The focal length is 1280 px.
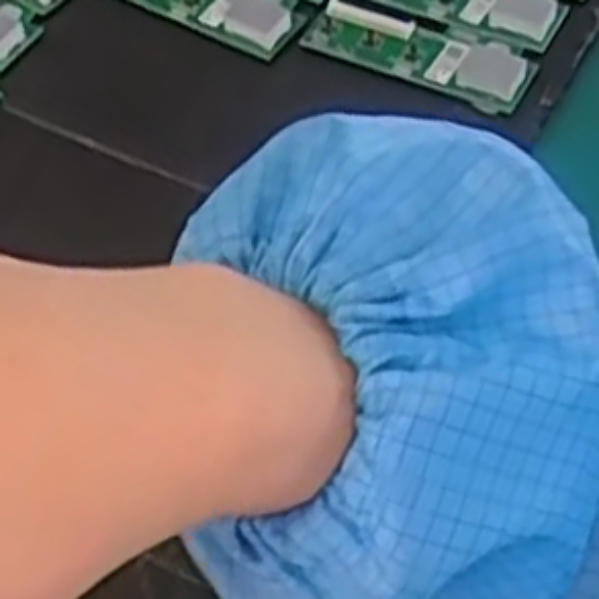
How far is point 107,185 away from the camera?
0.531 meters

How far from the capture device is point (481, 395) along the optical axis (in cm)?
24.2

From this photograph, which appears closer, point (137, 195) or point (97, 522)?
point (97, 522)

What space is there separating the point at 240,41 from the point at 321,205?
1.048 feet

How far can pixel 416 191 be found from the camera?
0.268 metres

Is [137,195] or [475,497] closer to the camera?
[475,497]

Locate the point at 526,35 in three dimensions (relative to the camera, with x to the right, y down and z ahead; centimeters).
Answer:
(9.9, -11.5, 55.7)

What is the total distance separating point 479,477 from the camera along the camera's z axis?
0.242m

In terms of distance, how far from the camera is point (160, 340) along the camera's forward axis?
8.80 inches

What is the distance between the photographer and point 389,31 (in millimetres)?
567

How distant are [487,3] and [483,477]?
1.218ft

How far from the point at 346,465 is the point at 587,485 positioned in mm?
53

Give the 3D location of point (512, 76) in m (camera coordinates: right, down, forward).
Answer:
(0.091, -0.095, 0.546)

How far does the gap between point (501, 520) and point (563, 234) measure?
5.9cm

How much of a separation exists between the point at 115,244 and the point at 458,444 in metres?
0.296

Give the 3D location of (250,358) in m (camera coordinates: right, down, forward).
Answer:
(-0.009, 0.011, 0.233)

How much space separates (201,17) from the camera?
0.579 metres

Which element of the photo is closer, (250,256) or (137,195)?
(250,256)

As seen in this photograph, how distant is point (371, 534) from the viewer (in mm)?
242

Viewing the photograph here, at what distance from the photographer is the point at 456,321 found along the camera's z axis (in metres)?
0.260

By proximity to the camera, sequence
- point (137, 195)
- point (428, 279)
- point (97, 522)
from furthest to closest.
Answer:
point (137, 195)
point (428, 279)
point (97, 522)

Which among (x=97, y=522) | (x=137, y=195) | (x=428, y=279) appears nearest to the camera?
(x=97, y=522)

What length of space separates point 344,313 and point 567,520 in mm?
61
